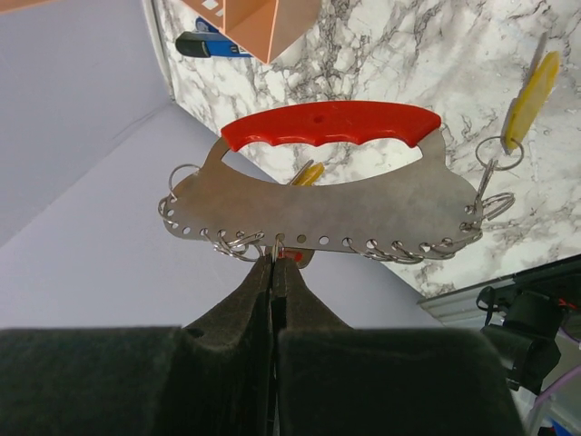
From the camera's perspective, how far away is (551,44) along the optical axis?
28.9 centimetres

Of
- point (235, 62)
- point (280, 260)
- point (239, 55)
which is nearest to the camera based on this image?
point (280, 260)

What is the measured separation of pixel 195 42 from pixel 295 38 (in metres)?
0.18

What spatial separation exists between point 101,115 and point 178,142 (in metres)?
0.17

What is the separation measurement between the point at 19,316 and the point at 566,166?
871 millimetres

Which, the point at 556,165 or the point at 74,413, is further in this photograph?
the point at 556,165

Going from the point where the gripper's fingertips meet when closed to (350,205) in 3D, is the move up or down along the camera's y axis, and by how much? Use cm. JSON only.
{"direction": "up", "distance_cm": 2.4}

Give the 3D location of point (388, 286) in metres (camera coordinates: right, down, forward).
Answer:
(0.213, 0.149, 0.794)

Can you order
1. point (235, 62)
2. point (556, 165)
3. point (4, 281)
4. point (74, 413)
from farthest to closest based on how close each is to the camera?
point (4, 281), point (235, 62), point (556, 165), point (74, 413)

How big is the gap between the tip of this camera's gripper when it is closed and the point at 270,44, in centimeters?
29.1

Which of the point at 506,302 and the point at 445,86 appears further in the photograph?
the point at 506,302

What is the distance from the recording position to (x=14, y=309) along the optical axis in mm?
659

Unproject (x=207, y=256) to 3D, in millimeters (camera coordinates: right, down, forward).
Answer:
(-178, 77, 751)

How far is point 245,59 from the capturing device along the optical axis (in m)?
0.55

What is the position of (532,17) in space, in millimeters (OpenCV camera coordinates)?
(193, -162, 284)

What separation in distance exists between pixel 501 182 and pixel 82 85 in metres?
0.68

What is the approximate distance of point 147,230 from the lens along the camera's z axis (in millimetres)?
749

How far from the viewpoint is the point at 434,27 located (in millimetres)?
337

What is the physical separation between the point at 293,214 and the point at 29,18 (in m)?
0.55

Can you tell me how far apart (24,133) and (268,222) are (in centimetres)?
62.3

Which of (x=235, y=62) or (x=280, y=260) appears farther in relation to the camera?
(x=235, y=62)

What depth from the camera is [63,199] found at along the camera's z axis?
0.74 m

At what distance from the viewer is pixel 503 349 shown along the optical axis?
0.46m

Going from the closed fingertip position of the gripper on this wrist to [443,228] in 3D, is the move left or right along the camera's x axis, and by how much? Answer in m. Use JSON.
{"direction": "right", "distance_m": 0.068}

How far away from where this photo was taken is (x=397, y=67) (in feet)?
1.29

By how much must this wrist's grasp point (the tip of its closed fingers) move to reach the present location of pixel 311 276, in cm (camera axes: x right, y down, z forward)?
(4.9, 10.4, 62.3)

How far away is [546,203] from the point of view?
40.1 centimetres
